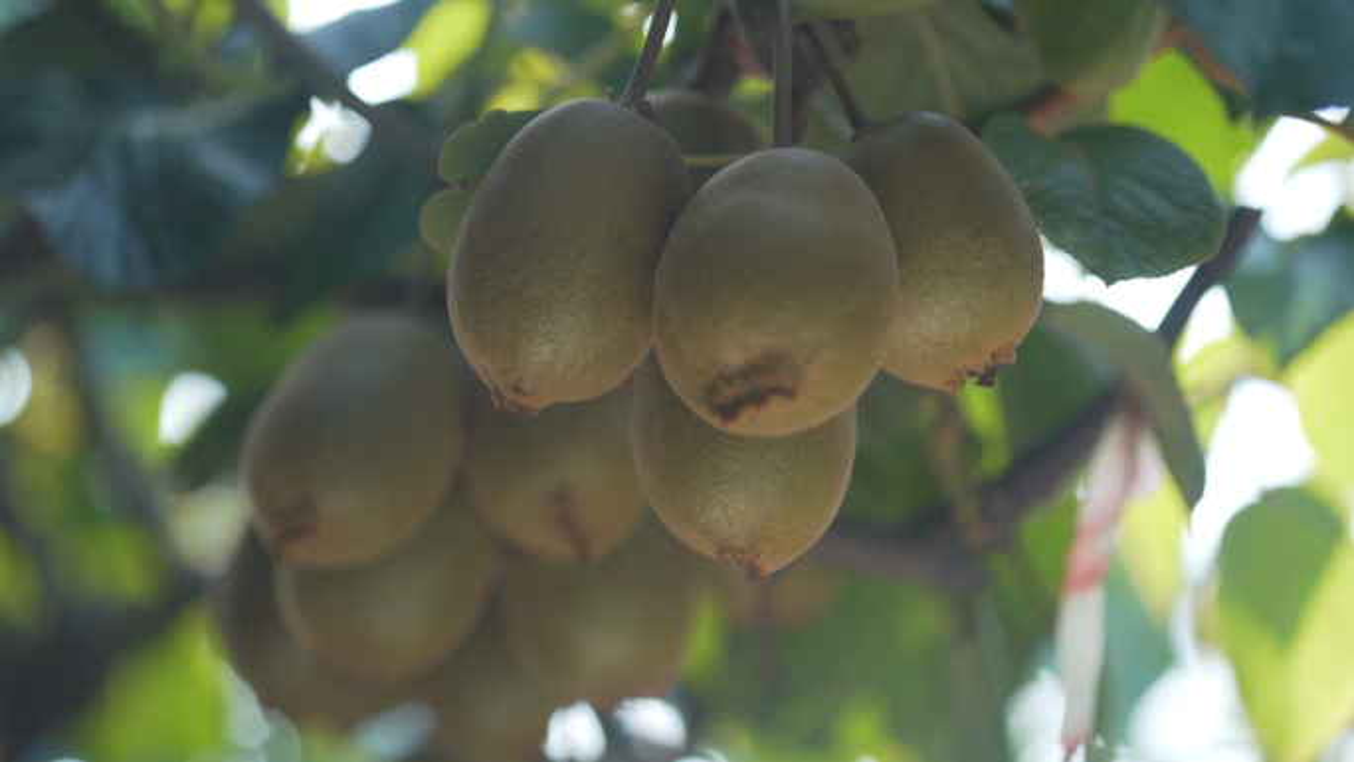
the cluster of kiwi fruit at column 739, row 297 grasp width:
11.4 centimetres
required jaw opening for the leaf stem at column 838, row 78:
0.3 centimetres
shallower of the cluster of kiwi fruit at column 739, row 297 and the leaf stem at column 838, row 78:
the cluster of kiwi fruit
